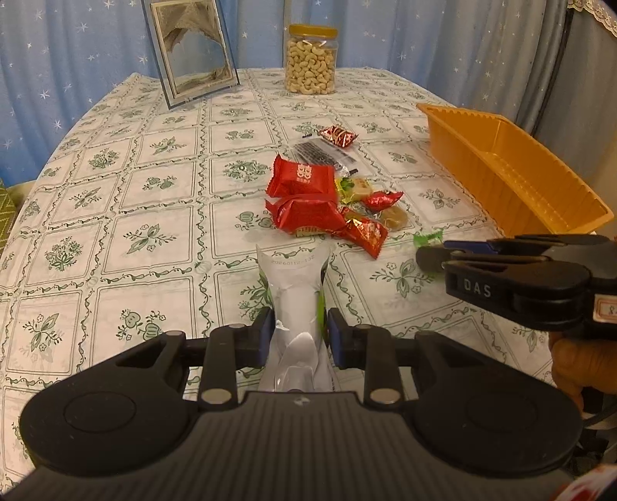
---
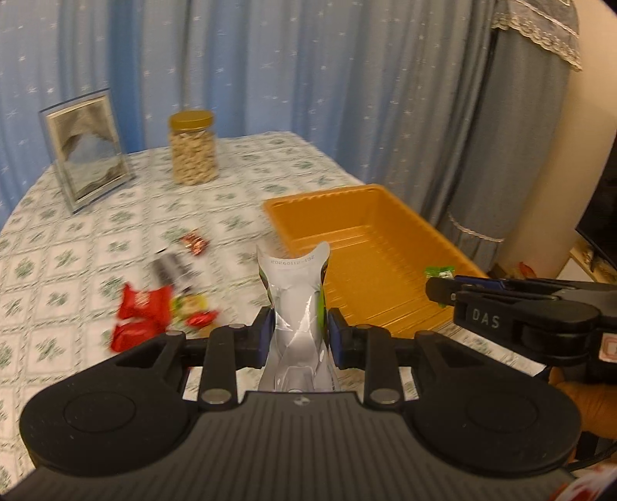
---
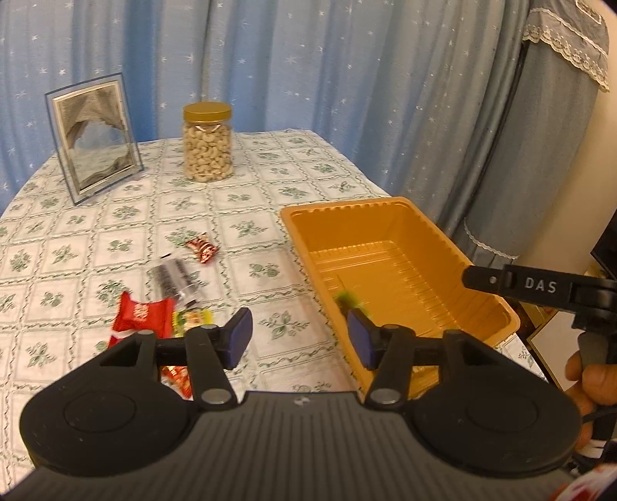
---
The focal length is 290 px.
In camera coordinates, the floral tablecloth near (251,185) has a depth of 52.3 cm.
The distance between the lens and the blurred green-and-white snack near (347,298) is 30.7 cm.
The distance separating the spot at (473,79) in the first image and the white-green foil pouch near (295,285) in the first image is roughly 127.2 cm.
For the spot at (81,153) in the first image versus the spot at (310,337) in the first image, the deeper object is the spot at (81,153) in the first image.
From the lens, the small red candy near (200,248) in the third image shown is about 36.5 cm away.
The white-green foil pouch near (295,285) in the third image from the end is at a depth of 15.5 cm.
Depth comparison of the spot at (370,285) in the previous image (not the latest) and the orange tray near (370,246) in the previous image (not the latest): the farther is the orange tray near (370,246) in the previous image (not the latest).
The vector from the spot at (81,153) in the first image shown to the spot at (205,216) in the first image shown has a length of 28.4 cm.
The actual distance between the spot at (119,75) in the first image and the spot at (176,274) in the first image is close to 74.3 cm.
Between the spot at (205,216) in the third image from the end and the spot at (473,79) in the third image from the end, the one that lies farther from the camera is the spot at (473,79) in the third image from the end.
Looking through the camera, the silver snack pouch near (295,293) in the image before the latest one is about 15.1 cm away.
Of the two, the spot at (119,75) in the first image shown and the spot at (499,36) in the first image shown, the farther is the spot at (499,36) in the first image shown.
